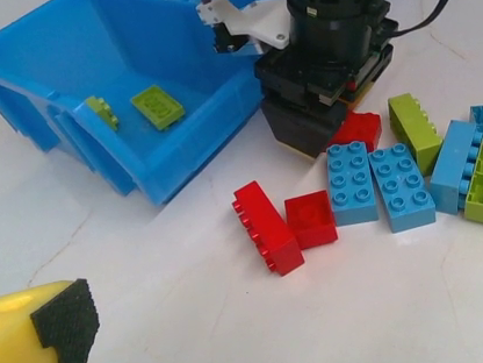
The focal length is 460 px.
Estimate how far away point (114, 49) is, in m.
0.52
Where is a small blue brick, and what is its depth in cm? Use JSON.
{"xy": [348, 171], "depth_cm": 34.5}
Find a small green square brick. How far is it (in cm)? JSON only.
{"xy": [163, 111], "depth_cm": 45.6}
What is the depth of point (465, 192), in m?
0.30
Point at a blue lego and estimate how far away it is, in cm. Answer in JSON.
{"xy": [410, 206], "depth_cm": 31.1}
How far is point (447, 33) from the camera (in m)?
0.48
